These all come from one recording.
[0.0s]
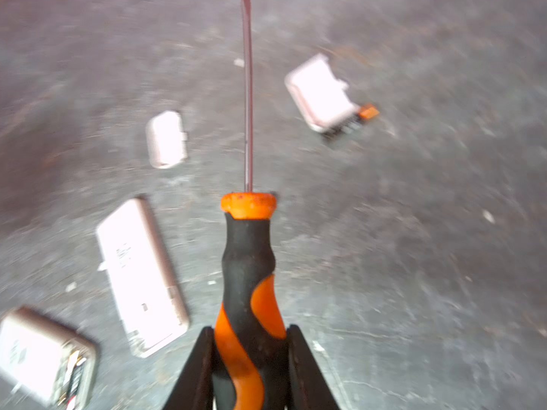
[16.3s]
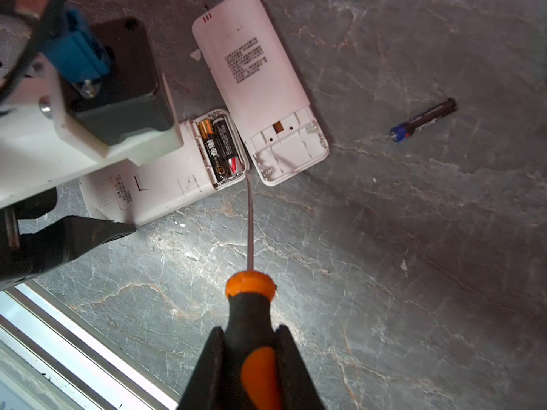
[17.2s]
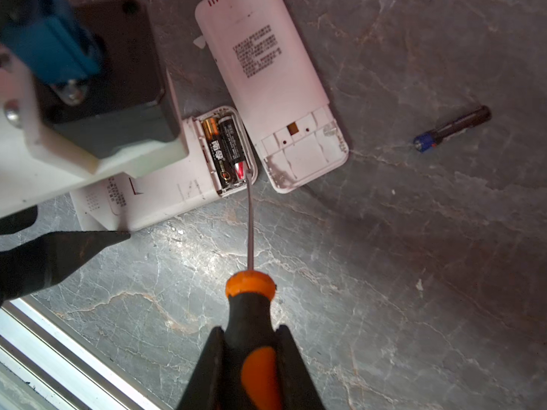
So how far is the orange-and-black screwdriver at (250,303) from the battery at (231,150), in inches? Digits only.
4
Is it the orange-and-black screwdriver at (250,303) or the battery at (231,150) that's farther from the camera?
battery
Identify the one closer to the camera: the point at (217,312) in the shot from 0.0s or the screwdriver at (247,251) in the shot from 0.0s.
screwdriver at (247,251) in the shot from 0.0s
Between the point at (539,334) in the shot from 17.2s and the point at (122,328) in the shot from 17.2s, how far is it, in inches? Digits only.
12
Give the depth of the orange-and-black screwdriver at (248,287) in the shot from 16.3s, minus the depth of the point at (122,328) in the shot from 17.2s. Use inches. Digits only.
-4
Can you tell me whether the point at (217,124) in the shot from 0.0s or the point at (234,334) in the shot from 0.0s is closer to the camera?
point at (234,334) in the shot from 0.0s
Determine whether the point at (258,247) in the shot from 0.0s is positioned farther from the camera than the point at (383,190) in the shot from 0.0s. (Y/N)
N
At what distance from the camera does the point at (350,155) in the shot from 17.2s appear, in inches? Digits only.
7
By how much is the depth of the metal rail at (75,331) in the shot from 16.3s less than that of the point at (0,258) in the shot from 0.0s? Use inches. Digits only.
3
